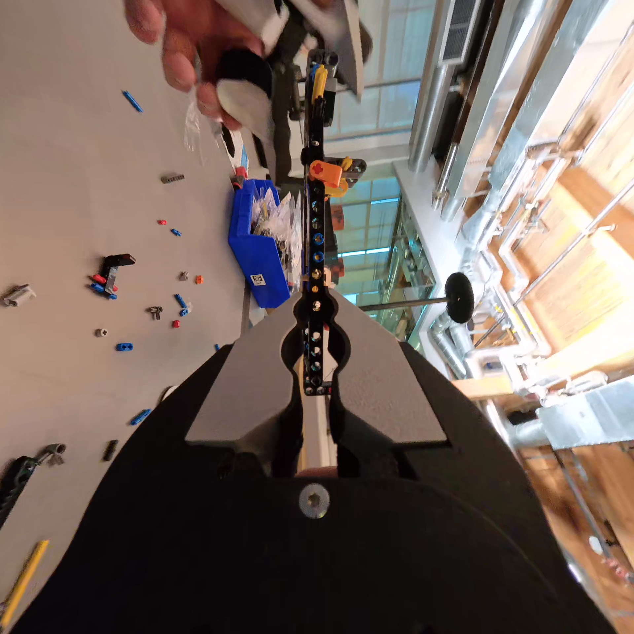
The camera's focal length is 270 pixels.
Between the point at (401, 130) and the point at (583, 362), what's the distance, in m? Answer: 4.697 m
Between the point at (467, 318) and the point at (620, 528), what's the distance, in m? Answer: 2.482 m
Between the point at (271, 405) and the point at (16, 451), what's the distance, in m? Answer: 0.203 m
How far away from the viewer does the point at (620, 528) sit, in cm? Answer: 235.3 cm
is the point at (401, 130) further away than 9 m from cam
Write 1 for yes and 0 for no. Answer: 0
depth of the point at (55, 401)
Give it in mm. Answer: 189 mm
